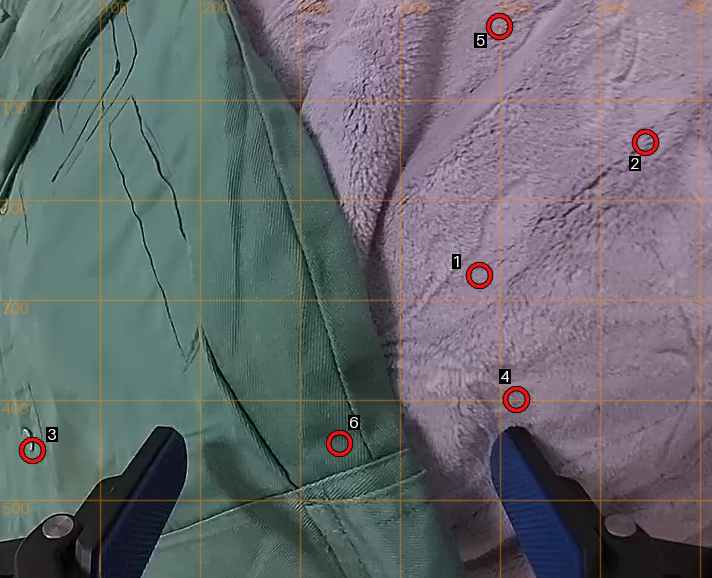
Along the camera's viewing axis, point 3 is 8.8 inches out.
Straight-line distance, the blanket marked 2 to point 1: 2.0 inches.
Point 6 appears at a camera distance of 4.0 inches.
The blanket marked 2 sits 3.2 inches from the camera.
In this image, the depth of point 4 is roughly 3.9 inches.
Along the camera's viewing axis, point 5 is 4.0 inches out.
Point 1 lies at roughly 4.1 inches from the camera.
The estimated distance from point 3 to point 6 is 9.8 inches.
